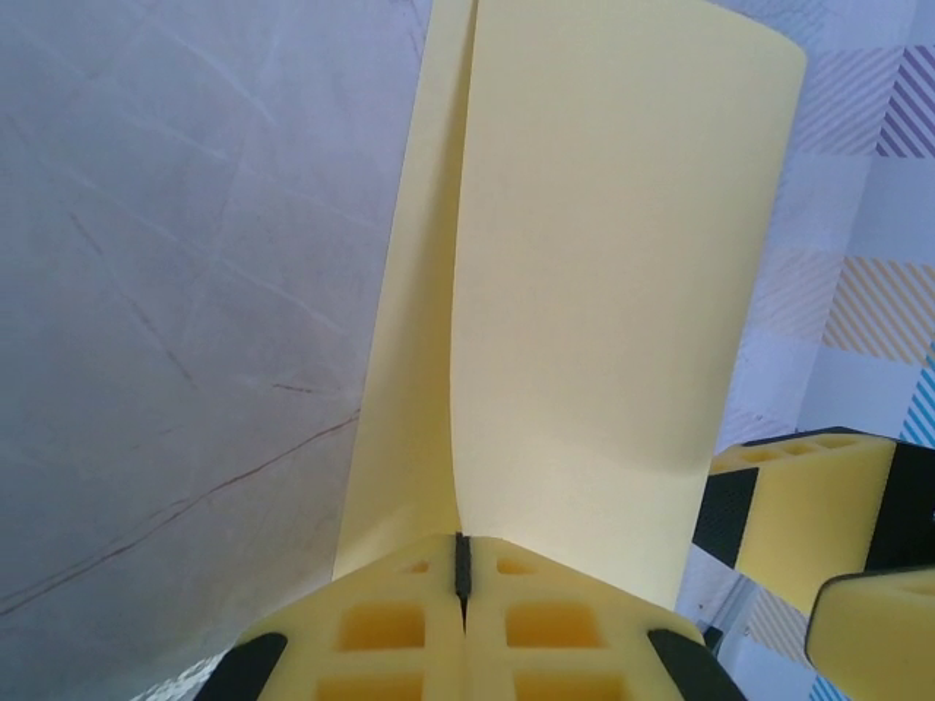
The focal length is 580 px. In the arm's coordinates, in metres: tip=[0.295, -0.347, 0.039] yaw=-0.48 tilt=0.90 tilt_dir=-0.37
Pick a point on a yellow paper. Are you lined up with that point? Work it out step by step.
Yellow paper: pixel (631, 120)
Where the gripper would land if lowered straight down: (383, 524)
Gap right in the picture ≈ 0.056 m
Gap up in the picture ≈ 0.068 m
Picture right, in the arm's axes = (cos(yaw), sin(yaw)) = (cos(-0.48), sin(-0.48)) = (0.887, -0.462)
Picture up, in the arm's axes = (-sin(yaw), cos(yaw)) = (0.462, 0.887)
Move = gap right * picture right + gap up * picture up = 0.056 * (0.887, -0.462) + 0.068 * (0.462, 0.887) = (0.081, 0.034) m
Target = tip + move = (0.295, -0.347) + (0.081, 0.034) = (0.376, -0.313) m
Distance to move = sqrt(0.081^2 + 0.034^2) = 0.088 m
Lined up (within 0.02 m)? 0.088 >= 0.02, so no
